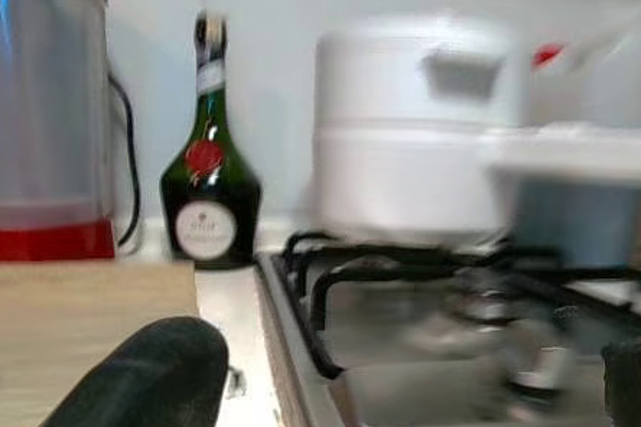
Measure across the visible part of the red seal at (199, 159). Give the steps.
Physical span ≈ 3.4 cm
Edges: (185, 159), (221, 159)
Span in the image = 221 - 185 = 36 px
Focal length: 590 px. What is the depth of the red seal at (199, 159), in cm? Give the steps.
Distance from the camera = focal length * physical span / span in the image = 590 * 3.4 / 36 = 55.7 cm
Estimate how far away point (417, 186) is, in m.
0.464
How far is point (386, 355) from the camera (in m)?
0.321
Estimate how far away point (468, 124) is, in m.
0.457
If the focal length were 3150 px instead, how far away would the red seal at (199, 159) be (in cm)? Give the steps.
Distance from the camera = focal length * physical span / span in the image = 3150 * 3.4 / 36 = 297.5 cm
